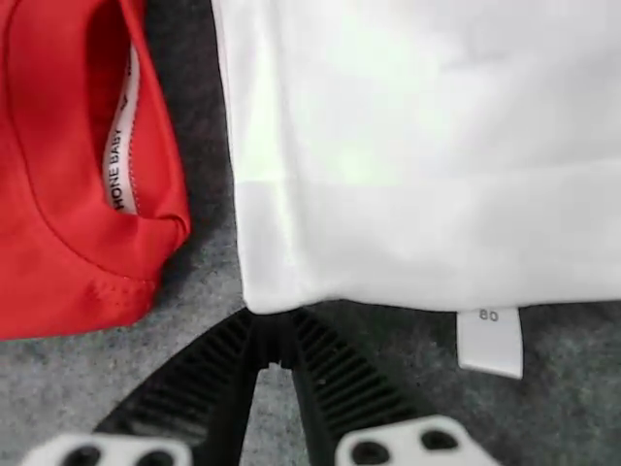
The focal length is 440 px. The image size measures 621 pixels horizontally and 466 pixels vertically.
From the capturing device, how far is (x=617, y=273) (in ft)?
0.37

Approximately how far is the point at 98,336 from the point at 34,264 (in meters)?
0.03

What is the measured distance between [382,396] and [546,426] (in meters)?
0.07

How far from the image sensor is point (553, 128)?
0.12 meters

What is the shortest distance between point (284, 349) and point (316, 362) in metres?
0.02

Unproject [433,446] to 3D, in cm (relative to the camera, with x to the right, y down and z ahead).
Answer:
(2.3, 3.7, 7.6)

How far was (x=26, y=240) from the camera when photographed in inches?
5.17

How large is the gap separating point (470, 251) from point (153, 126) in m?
0.10

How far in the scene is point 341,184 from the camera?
0.416ft

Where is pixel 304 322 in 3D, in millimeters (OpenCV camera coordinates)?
(1, 25, 116)

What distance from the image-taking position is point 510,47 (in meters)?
0.12

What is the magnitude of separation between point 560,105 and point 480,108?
2.1 centimetres

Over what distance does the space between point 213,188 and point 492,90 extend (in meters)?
0.09

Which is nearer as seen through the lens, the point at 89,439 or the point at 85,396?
the point at 89,439

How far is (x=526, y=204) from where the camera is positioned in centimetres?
11.9

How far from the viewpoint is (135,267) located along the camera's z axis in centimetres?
13.0

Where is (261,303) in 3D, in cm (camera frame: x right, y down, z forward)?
(-1.0, 2.0, 12.2)

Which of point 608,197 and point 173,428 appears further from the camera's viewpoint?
point 608,197

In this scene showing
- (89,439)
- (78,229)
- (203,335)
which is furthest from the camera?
(78,229)

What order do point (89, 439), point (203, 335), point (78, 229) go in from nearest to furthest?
point (89, 439) < point (203, 335) < point (78, 229)

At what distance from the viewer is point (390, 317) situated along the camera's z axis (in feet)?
0.44

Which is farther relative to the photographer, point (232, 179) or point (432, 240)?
point (232, 179)

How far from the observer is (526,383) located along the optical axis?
126mm
